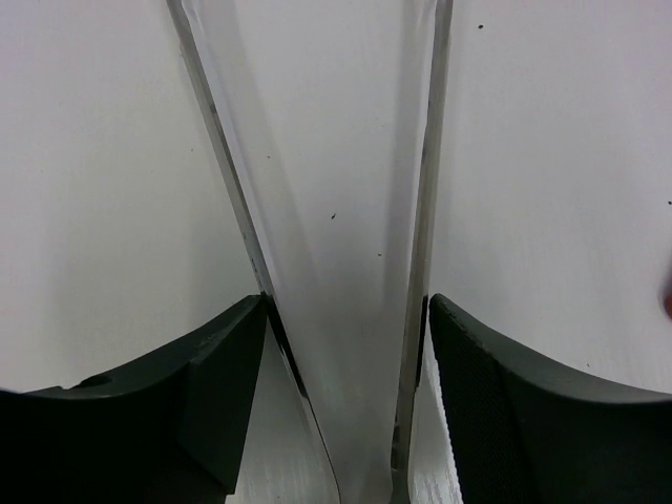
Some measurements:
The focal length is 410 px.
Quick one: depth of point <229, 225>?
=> 0.162 meters.
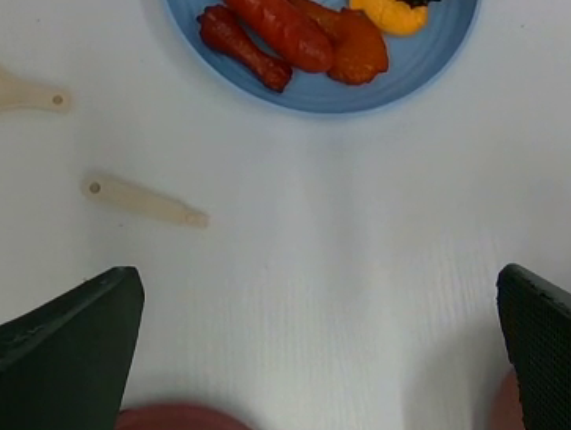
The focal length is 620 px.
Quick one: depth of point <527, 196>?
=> 0.386 meters.
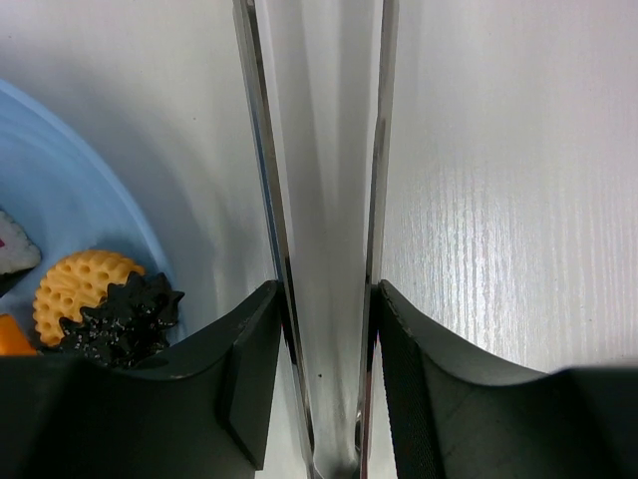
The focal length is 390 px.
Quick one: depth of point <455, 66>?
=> 0.138 meters.
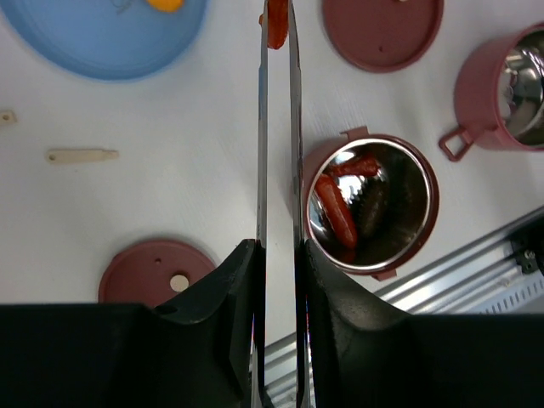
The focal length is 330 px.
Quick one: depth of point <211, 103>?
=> 0.375 meters.
